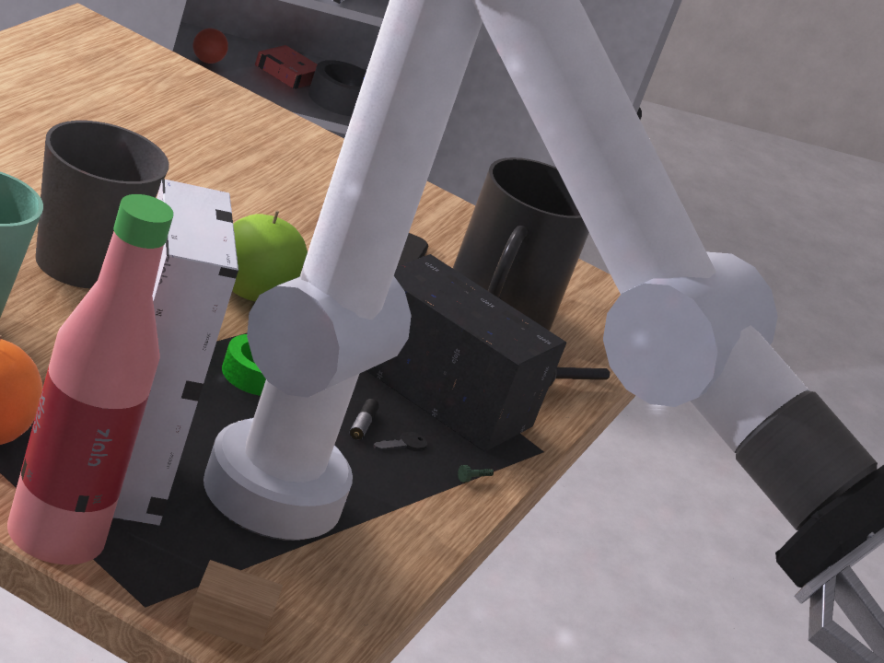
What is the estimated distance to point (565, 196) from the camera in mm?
1689

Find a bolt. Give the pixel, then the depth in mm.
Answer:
(469, 473), 1458 mm

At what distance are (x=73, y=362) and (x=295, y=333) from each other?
0.493ft

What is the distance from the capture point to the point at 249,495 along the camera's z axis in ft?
4.338

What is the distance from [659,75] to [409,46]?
10.857 feet

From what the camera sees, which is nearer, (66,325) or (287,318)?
(66,325)

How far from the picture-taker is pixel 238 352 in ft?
4.855

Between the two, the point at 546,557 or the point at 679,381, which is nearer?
the point at 679,381

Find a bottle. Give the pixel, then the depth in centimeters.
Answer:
(94, 398), 119.2 centimeters

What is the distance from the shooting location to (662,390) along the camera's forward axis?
1.161 metres

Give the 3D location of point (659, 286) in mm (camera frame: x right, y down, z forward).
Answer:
(119, -24, 1144)

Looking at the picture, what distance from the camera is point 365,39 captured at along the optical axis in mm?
3570

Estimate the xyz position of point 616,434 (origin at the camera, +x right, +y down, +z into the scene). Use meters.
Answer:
(0.269, 0.158, 3.239)

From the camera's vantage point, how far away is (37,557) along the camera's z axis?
1.248 meters

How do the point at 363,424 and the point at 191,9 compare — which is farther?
the point at 191,9

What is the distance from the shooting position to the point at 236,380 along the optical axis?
4.839 feet

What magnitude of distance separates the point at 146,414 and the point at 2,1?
207.3 centimetres

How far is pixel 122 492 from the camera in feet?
4.247

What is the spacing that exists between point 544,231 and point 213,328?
0.438 metres
